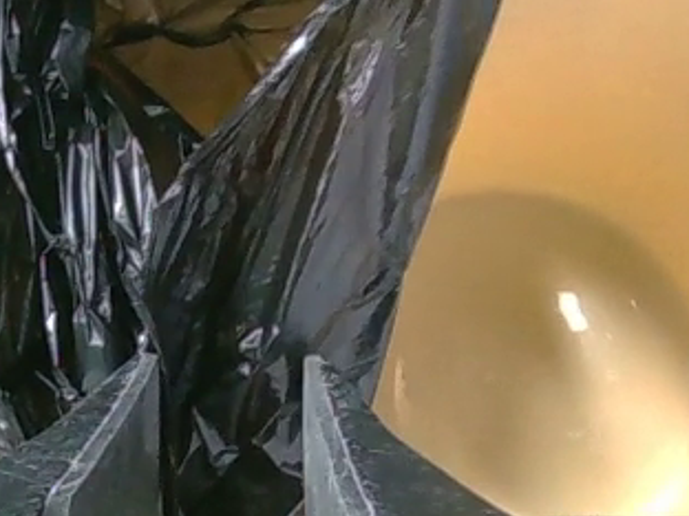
3D dist the spot at pixel (153,437) to the spot at pixel (104,411) = 0.9 inches
farther from lens, the spot at pixel (440,382) or the spot at pixel (23,71) = the spot at pixel (440,382)
the spot at pixel (191,203) depth = 5.3 inches
